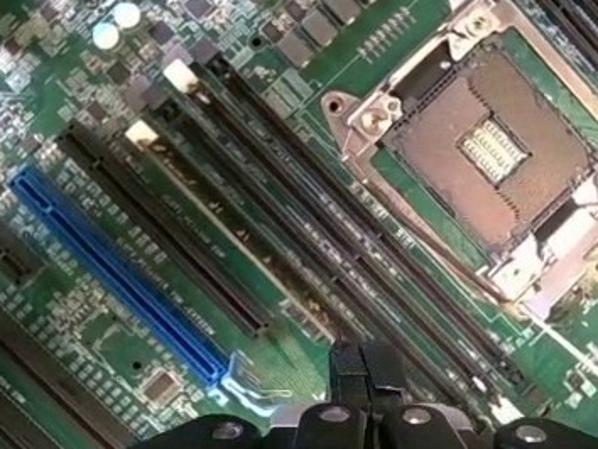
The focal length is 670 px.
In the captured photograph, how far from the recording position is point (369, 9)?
213mm

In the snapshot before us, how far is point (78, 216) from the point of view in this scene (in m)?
0.21

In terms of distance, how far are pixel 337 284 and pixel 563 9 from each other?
0.386 ft

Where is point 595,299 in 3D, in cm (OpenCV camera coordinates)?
(10.3, 2.6, 22.9)

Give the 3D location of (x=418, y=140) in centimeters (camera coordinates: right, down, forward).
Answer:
(3.9, -2.8, 21.7)

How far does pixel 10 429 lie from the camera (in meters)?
0.22

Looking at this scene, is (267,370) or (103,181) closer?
(103,181)

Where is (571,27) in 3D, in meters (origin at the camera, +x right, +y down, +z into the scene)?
(0.090, -0.065, 0.212)

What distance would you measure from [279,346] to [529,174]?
0.334 feet

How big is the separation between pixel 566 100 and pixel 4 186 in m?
0.19

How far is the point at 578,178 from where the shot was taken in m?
0.22

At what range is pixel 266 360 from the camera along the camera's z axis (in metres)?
0.23

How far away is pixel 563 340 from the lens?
0.23 metres

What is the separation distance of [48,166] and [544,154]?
16.4 centimetres

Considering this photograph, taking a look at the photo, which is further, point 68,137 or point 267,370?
point 267,370

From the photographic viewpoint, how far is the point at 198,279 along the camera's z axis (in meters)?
0.21

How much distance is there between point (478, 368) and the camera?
0.23 meters

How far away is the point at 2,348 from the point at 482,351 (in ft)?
0.51

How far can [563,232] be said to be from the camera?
0.722 ft

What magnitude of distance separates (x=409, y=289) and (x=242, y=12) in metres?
0.11
